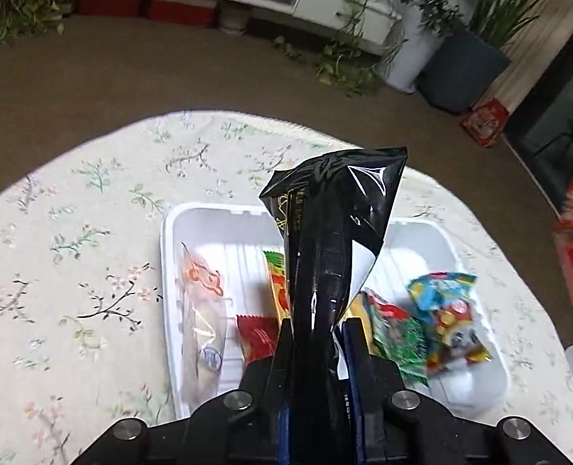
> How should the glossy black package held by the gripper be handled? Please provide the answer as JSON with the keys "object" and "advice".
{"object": "glossy black package", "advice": "Grip it gently but securely, and avoid squeezing so hard that the wrapper tears or the contents are crushed."}
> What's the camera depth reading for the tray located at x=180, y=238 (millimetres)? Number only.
260
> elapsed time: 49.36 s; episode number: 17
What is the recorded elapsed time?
The recorded elapsed time is 49.36 s.
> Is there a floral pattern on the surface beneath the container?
Yes, the surface beneath the container has a floral pattern.
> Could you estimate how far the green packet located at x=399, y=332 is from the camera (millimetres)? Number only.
283
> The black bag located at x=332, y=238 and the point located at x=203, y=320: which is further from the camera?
point located at x=203, y=320
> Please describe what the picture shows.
A dark gripper holds a glossy black package above a white tray containing several colourful wrapped packets, which rests on a surface with a floral pattern, with plants in the background.
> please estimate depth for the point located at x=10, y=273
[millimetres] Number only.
213
